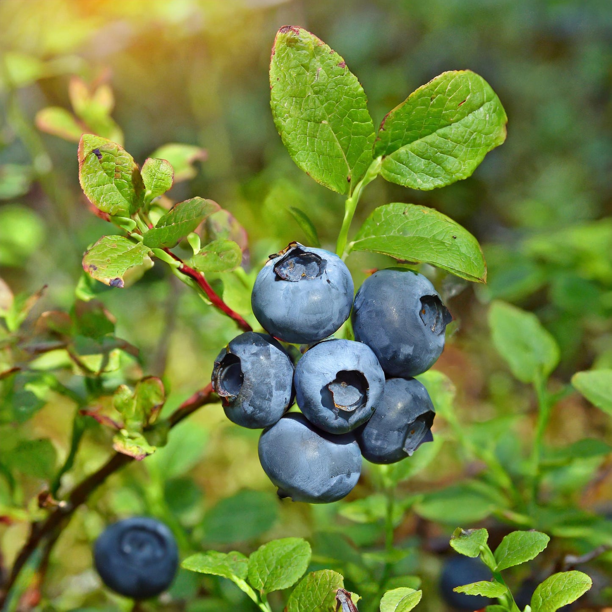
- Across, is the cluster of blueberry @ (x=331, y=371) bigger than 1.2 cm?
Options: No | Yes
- Yes
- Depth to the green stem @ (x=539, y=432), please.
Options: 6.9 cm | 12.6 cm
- 12.6 cm
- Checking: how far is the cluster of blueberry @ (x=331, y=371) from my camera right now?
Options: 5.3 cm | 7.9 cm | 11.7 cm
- 7.9 cm
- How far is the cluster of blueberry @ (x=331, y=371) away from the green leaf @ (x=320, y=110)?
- 2.5 cm
